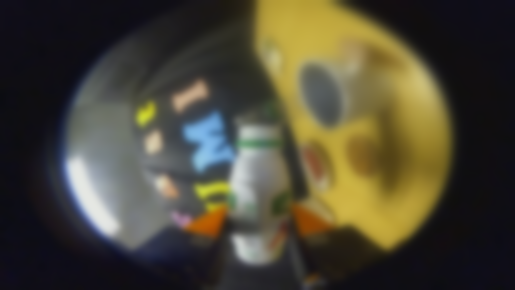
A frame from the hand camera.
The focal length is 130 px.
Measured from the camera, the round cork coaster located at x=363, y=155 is 17.9 centimetres away.
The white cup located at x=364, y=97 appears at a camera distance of 7.1 centimetres.
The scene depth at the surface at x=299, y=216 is 10.2 centimetres.
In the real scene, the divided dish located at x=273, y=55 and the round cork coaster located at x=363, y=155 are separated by 43.8 centimetres, point to point.
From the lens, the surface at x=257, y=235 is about 9.2 centimetres away.
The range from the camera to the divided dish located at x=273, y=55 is 34.0 centimetres.
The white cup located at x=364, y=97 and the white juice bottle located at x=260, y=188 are 11.4 centimetres apart.
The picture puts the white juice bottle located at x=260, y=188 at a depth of 8.9 centimetres.
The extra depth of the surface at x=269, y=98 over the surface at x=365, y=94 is 67.5 centimetres.
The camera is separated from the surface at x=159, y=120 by 78.9 centimetres.
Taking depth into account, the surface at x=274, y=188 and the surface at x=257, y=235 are 5.4 centimetres apart.
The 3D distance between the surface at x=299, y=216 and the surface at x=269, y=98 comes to 77.2 centimetres.
